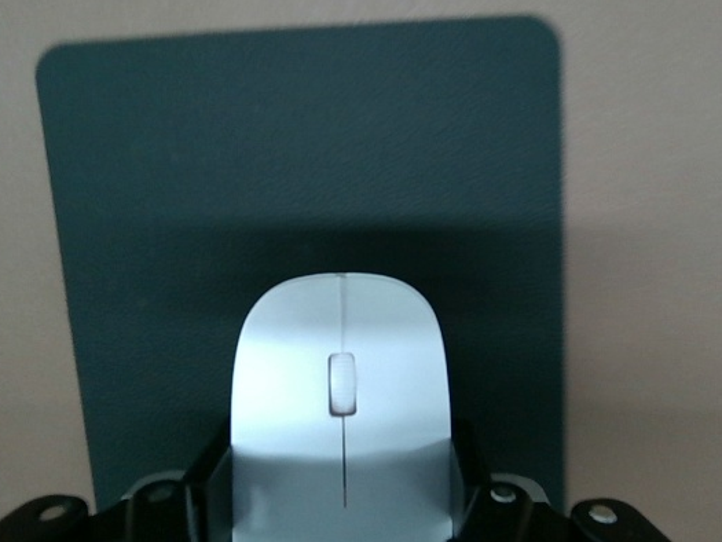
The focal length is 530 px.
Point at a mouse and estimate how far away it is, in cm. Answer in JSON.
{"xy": [340, 418], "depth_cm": 13.8}
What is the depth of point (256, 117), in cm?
16.5
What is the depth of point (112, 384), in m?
0.177
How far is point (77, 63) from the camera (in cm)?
16.3
